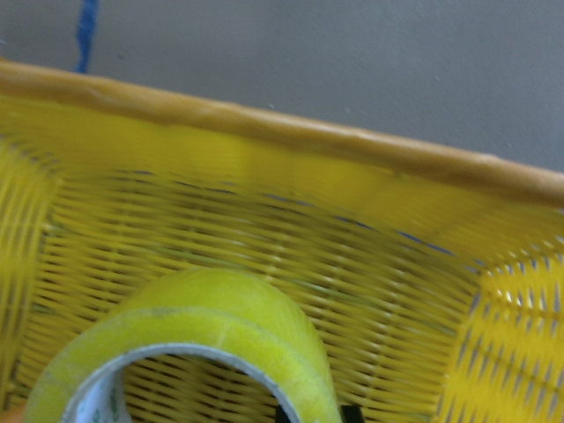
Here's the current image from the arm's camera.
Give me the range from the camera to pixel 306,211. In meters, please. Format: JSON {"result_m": 0.19}
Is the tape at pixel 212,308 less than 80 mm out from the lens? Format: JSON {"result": false}
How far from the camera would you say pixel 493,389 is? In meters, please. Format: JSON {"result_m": 0.17}
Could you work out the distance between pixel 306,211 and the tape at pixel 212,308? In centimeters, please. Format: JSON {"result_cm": 8}
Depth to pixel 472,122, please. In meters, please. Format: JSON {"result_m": 0.20}
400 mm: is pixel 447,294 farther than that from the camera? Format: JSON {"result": false}
